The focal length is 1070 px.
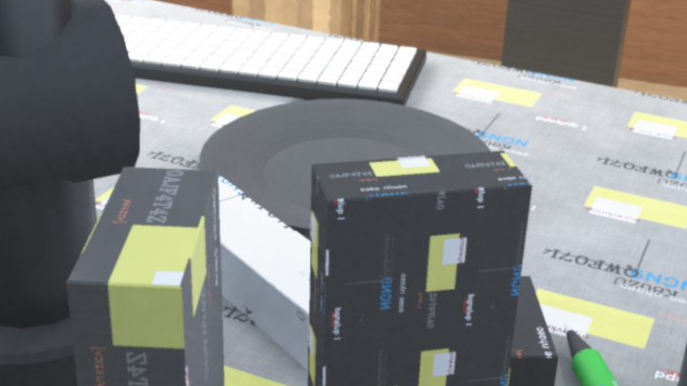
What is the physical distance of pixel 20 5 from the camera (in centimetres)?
52.4

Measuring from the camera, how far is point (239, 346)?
25.52 inches

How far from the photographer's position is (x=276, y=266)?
2.143ft

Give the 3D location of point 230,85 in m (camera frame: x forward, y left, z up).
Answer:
(0.994, 0.106, 0.101)

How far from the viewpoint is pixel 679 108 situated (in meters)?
0.993

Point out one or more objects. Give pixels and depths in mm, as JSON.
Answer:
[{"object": "keyboard", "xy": [270, 62], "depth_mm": 1019}, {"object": "marker", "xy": [596, 379], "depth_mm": 601}]

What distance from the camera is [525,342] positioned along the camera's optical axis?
61.2 cm

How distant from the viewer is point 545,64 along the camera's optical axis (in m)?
2.025

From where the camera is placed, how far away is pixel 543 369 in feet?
1.983

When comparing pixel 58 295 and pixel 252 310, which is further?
pixel 252 310

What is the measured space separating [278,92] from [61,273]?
0.427 meters

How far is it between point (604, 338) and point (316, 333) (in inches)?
8.93

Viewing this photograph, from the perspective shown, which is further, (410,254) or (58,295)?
(58,295)

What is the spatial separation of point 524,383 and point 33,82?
0.315 meters

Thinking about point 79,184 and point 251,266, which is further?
point 251,266

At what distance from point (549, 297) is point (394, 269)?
0.239m

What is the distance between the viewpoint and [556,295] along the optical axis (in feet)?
2.323

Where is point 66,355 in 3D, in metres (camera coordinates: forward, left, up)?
(0.585, 0.151, -0.089)
